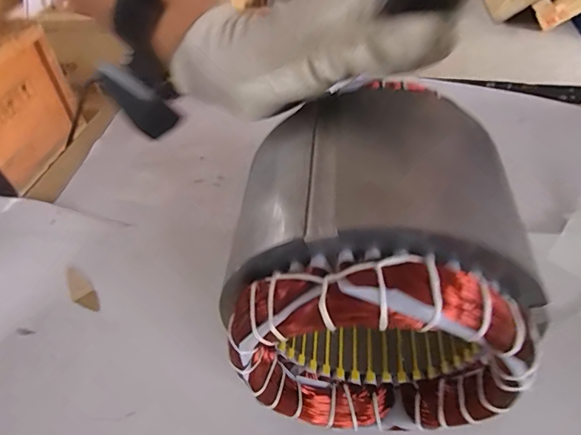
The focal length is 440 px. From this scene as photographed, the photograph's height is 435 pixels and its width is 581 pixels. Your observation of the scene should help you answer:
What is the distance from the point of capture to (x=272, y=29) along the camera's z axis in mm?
227

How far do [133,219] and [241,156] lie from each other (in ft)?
0.412

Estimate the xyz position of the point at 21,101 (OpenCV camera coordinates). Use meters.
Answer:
(-0.847, -0.362, 1.324)

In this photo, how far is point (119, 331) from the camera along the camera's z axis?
317mm

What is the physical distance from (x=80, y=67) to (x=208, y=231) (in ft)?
6.662

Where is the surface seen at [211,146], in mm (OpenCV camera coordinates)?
(-87, -75, 465)

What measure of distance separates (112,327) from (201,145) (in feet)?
0.727

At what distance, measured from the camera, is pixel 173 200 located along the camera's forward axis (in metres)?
0.415

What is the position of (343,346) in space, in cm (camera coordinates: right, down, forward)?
(3.2, 8.0, 26.9)

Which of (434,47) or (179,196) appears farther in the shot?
(179,196)

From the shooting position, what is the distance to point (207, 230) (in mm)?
389

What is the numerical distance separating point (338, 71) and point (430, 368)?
169 millimetres

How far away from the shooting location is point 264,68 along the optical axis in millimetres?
224

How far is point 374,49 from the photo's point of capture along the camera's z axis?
0.207 m

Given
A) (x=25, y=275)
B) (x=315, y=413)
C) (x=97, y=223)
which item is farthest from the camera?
(x=97, y=223)

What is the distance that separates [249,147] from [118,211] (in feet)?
0.481

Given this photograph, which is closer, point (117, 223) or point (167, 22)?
point (167, 22)

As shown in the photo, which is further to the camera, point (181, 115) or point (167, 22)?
point (181, 115)

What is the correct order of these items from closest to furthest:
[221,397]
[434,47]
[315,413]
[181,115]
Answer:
1. [434,47]
2. [315,413]
3. [221,397]
4. [181,115]

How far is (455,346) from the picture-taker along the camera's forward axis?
9.39 inches

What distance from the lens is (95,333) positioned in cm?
31.7

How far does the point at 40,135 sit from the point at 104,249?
1.312 meters

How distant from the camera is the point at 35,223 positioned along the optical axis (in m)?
0.378
